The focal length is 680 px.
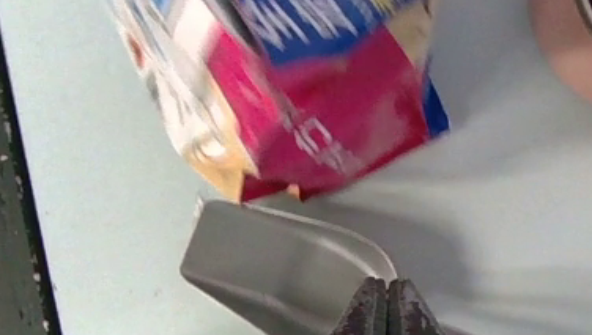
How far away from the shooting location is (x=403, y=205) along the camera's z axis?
1.408 feet

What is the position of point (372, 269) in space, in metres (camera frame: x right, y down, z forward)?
(0.050, 0.066, 0.431)

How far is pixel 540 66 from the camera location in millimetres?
415

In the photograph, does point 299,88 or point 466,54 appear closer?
point 299,88

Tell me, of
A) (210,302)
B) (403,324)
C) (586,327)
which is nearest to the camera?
(403,324)

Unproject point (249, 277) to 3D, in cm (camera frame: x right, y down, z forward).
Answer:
(-2.8, 7.0, 43.1)

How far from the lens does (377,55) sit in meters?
0.259

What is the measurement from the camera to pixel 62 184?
18.92 inches

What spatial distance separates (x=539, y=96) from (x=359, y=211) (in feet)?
0.444

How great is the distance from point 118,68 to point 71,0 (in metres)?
0.057

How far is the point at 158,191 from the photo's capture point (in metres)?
0.466

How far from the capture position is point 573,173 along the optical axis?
1.335 ft

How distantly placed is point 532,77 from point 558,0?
0.054m

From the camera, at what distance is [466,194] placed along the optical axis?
42.1cm

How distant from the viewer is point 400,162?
430mm

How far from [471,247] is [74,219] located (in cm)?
26.5

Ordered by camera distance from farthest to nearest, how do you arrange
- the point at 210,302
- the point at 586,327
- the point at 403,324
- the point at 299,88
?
the point at 210,302, the point at 586,327, the point at 299,88, the point at 403,324

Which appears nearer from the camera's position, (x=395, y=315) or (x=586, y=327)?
(x=395, y=315)

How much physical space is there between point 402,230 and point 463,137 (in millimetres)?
71

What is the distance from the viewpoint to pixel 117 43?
47.7 cm

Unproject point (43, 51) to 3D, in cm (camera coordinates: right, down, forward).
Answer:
(-16.7, -7.7, 48.9)
